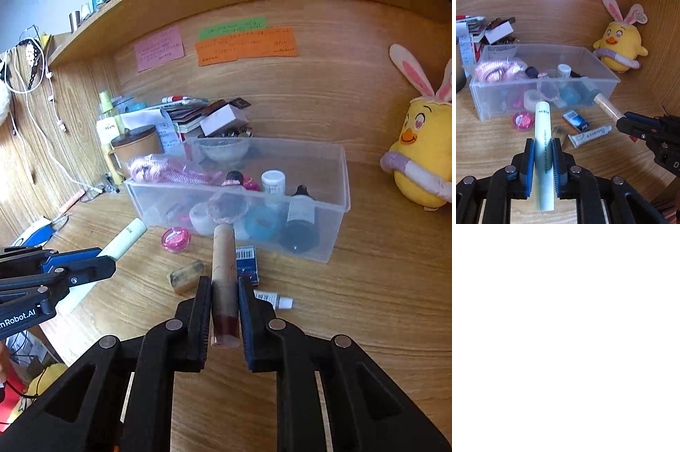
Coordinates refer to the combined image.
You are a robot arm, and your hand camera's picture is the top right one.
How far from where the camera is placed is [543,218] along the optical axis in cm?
12.8

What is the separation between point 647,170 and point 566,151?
15.9 centimetres

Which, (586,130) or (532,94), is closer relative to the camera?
(532,94)

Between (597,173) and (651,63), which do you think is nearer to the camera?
(597,173)

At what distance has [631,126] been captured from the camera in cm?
14.7

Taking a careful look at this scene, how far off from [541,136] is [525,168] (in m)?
0.05

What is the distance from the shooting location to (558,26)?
0.39 m

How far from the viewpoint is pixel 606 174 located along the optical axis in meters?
0.19

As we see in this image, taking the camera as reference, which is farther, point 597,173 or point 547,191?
point 597,173

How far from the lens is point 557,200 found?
14.9 cm

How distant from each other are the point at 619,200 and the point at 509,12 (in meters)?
0.45

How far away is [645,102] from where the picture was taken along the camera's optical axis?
36.4 centimetres

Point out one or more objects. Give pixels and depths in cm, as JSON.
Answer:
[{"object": "pale green tube", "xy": [543, 142], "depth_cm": 11.8}]

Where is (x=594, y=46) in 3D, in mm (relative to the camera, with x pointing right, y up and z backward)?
(108, 244, -473)

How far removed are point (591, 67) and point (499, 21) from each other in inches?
10.49

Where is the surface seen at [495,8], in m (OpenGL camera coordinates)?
(-0.193, 0.300, -0.271)

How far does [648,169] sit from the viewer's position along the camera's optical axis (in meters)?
0.21

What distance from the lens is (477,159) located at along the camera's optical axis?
154mm
